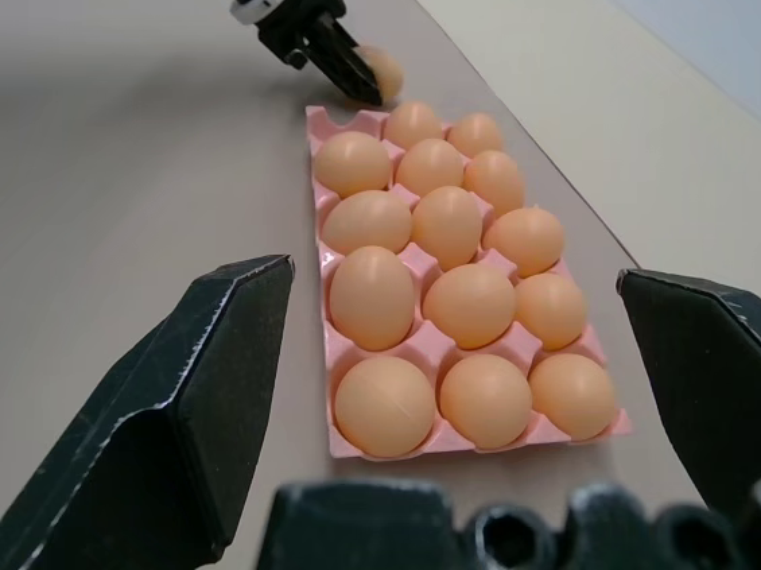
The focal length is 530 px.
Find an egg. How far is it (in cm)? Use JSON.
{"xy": [372, 293], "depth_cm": 23.4}
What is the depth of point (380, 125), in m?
0.357
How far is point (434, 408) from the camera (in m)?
0.212
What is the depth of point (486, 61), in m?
0.547
